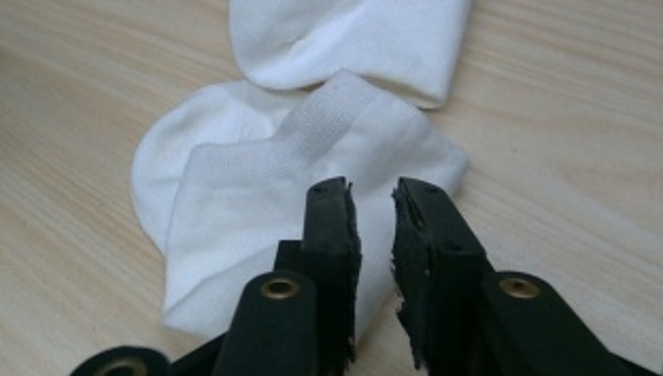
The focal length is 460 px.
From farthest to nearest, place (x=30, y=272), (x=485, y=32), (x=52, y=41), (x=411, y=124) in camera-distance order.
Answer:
(x=52, y=41)
(x=485, y=32)
(x=30, y=272)
(x=411, y=124)

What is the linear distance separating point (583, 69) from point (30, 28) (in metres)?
0.239

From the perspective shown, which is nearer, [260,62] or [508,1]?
[260,62]

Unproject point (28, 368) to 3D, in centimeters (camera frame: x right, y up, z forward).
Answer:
(-9.2, -5.5, 14.0)

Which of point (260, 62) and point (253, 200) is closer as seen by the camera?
point (253, 200)

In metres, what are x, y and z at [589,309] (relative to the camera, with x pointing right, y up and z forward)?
(0.073, -0.034, 0.130)

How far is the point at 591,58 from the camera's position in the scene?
0.170 m

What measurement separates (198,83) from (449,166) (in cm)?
10.6

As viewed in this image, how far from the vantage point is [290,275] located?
71mm

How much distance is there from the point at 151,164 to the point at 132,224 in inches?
0.85

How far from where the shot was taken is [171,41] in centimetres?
19.9

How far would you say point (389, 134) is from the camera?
0.134 m

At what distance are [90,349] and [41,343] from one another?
1.7 centimetres

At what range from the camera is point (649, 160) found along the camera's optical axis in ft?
0.488

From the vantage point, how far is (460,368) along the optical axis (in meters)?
0.074

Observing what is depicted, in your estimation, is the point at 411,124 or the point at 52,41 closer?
the point at 411,124

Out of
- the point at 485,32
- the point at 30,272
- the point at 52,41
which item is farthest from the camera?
the point at 52,41

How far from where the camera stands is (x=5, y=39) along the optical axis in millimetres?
212

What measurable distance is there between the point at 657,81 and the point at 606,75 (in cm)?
1.7

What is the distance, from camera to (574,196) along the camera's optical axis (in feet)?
0.478

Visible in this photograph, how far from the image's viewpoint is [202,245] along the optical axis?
141 mm

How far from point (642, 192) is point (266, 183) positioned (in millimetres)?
117

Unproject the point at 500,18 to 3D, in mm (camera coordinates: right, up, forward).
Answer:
(67, 68, 183)
